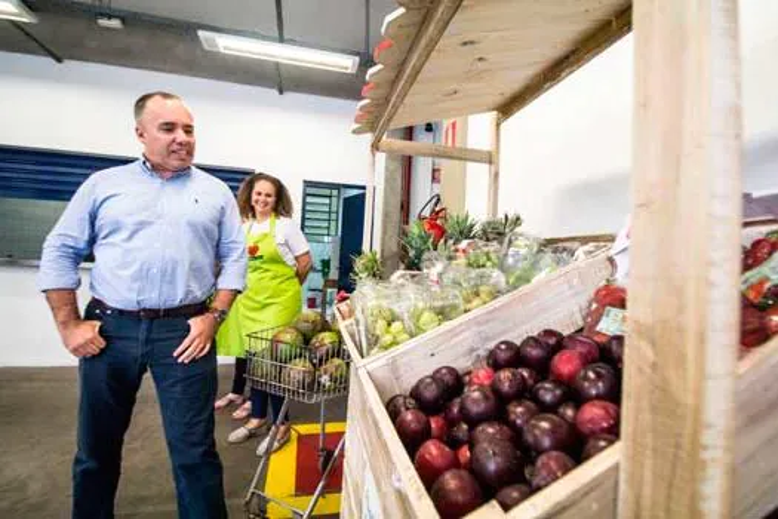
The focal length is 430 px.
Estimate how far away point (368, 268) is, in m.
1.884
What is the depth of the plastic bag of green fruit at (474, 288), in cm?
127.0
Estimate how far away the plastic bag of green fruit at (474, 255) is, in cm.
143.1
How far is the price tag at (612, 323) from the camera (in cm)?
79.4
